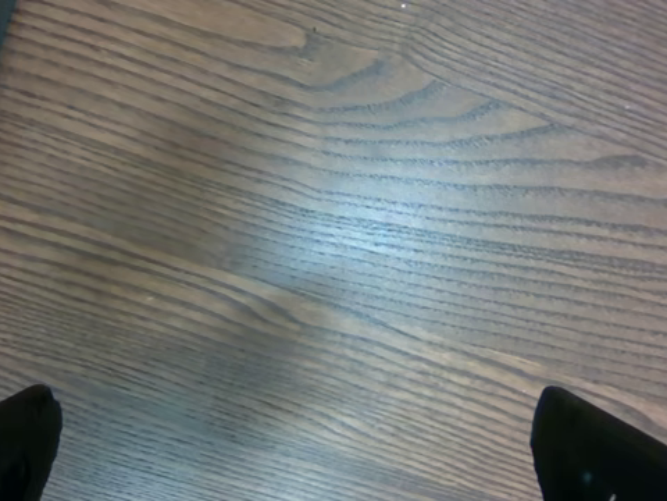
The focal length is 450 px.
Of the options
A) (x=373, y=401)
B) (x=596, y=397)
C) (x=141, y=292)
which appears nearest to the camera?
(x=141, y=292)

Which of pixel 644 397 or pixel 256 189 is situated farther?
pixel 644 397

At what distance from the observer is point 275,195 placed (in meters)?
0.218

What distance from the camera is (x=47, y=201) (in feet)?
0.656

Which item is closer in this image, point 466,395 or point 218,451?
point 218,451

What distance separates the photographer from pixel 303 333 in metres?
0.223

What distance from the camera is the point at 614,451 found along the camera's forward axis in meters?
0.074

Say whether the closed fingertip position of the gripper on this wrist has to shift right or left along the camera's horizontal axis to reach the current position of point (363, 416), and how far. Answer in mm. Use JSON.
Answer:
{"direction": "right", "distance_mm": 25}

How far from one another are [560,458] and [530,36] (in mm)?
219

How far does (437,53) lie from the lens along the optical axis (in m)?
0.229

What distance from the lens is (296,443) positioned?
224 millimetres

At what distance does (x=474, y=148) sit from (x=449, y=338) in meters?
0.097

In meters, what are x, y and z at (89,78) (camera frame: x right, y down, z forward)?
(-0.115, -0.081, 0.201)

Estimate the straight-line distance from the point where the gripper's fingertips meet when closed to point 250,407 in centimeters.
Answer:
13.6

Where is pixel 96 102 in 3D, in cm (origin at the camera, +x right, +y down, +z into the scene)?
(-11.2, -7.0, 20.2)

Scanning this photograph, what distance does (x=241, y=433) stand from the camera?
21.9cm

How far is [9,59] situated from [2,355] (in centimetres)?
13.9

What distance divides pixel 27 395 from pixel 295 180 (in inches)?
6.21

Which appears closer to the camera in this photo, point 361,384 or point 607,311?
point 361,384

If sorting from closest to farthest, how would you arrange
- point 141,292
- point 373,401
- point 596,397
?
point 141,292 < point 373,401 < point 596,397

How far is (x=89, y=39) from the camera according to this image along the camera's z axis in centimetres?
20.1

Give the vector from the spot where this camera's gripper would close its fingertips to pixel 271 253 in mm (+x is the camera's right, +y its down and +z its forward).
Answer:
(-20, -32, 124)

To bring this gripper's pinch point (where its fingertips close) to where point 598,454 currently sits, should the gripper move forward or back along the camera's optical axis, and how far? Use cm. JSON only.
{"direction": "back", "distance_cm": 1.9}

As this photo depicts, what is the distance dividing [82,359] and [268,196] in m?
0.119

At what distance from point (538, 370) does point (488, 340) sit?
0.032 metres

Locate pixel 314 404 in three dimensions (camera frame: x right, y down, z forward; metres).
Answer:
(-0.010, 0.077, 0.225)

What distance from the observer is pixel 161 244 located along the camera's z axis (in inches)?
8.25
